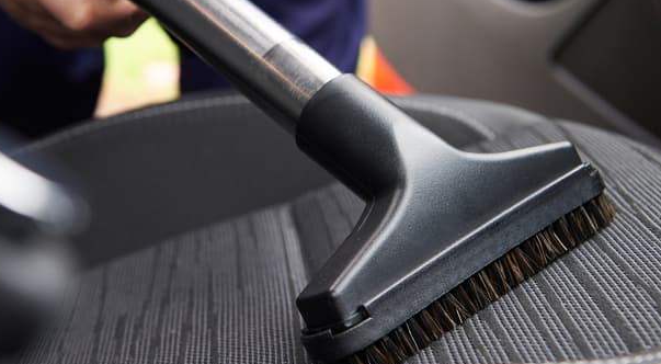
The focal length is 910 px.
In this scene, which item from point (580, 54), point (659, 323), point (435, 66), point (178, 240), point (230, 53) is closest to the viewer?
point (659, 323)

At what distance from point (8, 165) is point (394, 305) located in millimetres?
192

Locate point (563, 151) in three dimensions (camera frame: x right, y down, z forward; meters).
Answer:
(0.11, -0.01, 0.44)

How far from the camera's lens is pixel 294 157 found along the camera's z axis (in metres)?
0.63

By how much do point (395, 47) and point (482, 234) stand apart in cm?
102

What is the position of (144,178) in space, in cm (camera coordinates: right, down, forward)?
(-13, 0, 63)

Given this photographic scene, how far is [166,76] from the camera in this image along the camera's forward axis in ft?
3.14

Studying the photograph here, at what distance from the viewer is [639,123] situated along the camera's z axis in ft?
3.41

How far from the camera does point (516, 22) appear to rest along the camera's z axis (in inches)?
45.9

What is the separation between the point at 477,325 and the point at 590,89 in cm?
76

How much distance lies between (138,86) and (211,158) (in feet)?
1.73

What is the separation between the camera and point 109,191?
62 centimetres

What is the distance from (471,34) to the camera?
4.04 feet

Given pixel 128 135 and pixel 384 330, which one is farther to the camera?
pixel 128 135

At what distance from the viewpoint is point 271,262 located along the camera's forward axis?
544 millimetres

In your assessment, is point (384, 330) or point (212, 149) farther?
point (212, 149)

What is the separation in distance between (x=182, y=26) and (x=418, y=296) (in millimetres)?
210

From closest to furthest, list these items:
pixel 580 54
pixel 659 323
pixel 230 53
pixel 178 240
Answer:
pixel 659 323 → pixel 230 53 → pixel 178 240 → pixel 580 54

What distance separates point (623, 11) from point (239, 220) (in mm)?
618

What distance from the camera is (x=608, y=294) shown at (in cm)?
38

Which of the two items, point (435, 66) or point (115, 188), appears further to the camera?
point (435, 66)

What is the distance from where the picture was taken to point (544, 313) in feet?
1.25

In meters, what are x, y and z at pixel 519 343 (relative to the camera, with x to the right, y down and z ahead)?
(0.07, 0.06, 0.36)
